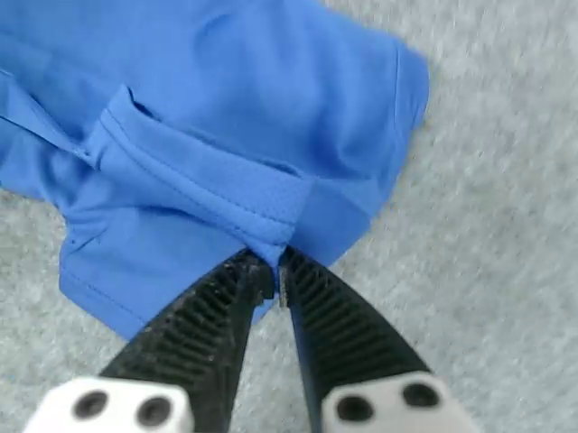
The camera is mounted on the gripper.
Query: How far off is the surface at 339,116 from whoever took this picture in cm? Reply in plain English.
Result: The camera is separated from the surface at 339,116 by 23.3 centimetres.
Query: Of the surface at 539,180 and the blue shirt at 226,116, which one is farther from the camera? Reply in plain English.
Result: When the blue shirt at 226,116 and the surface at 539,180 are compared by camera distance, the farther is the surface at 539,180.
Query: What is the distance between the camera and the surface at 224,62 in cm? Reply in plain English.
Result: Relative to the camera, the surface at 224,62 sits at a depth of 22.8 centimetres.
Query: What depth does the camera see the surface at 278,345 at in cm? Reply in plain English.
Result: The distance between the lens and the surface at 278,345 is 26.8 centimetres.
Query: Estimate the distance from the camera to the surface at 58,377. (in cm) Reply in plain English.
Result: The surface at 58,377 sits 24.9 centimetres from the camera.
